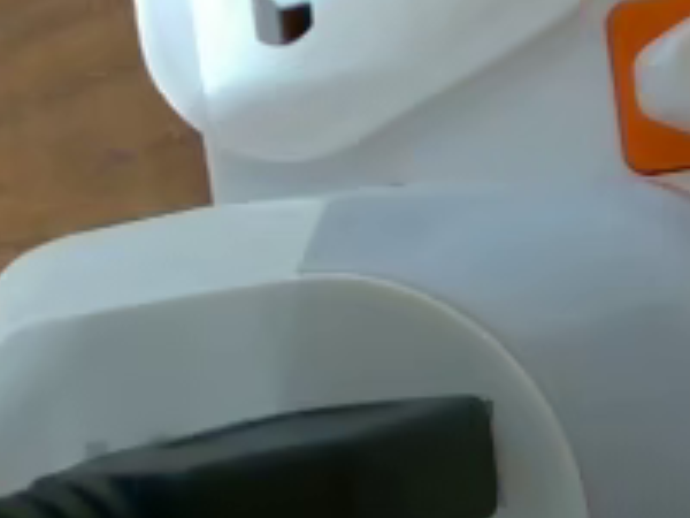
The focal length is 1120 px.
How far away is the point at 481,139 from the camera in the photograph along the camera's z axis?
0.11m

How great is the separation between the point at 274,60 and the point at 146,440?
0.145ft

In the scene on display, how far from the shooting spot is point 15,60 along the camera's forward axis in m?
0.16

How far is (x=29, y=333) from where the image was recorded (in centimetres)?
9.0

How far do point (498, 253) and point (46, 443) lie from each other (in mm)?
40

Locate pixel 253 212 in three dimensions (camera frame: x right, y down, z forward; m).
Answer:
(-0.007, -0.003, 0.086)

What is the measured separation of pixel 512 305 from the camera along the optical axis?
0.245 ft

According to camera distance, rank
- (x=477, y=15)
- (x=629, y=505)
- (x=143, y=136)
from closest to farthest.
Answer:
1. (x=629, y=505)
2. (x=477, y=15)
3. (x=143, y=136)

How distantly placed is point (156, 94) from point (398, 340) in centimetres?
8.7

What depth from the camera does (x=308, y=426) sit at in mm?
65

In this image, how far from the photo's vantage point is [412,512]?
62 millimetres

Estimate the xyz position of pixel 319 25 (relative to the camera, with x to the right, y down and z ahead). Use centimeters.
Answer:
(-0.3, -2.2, 11.0)

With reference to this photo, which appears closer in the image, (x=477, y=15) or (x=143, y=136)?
(x=477, y=15)

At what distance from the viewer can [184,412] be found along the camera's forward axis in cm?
8.2

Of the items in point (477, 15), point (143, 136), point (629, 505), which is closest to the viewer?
point (629, 505)

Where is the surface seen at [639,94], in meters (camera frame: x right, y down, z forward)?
(0.025, -0.014, 0.102)

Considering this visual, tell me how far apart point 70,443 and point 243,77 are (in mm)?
43

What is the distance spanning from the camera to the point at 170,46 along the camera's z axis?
116 mm

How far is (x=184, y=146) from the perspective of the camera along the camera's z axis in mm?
151

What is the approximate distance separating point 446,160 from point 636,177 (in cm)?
1.7

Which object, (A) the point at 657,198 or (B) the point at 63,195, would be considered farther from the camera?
(B) the point at 63,195

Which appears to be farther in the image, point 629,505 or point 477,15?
point 477,15
